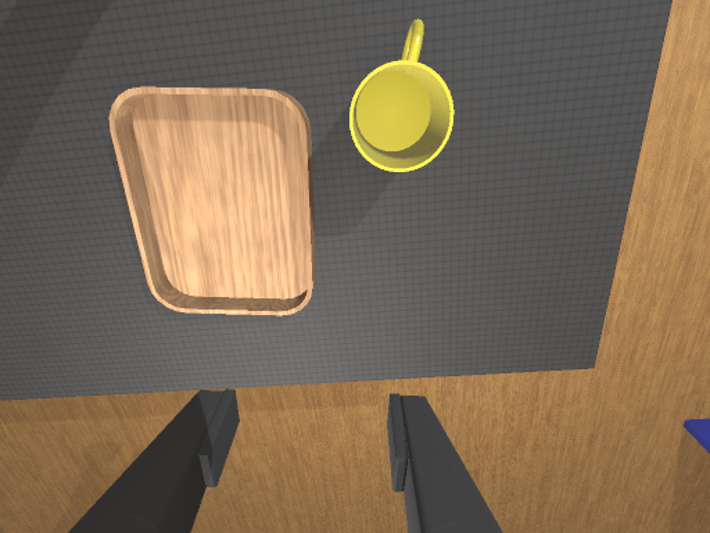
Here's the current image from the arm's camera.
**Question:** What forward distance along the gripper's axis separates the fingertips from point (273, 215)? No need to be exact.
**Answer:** Approx. 39cm.

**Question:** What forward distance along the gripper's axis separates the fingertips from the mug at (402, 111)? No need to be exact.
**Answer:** Approx. 39cm.

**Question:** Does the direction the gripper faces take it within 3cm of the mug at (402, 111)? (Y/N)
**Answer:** N.

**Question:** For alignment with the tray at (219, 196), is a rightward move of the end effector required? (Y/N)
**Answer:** N.

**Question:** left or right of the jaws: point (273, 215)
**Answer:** Left.

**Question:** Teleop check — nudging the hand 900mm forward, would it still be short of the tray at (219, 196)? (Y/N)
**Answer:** N.

